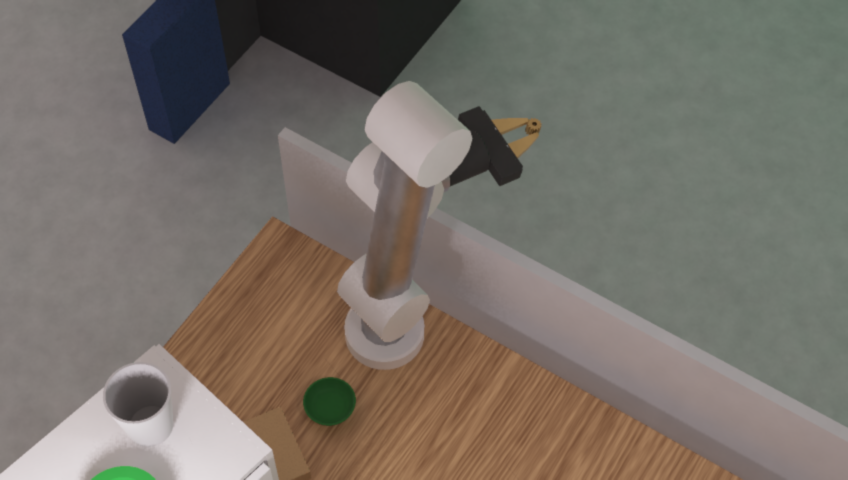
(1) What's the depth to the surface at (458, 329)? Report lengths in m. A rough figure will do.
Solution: Estimated at 2.1 meters.
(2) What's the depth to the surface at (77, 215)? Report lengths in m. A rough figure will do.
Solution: Estimated at 3.3 meters.
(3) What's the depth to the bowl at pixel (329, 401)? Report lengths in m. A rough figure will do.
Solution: Estimated at 2.0 meters.
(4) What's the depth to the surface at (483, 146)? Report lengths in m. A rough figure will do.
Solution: Estimated at 1.9 meters.
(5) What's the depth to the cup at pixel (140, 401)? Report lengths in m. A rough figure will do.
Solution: Estimated at 1.6 meters.
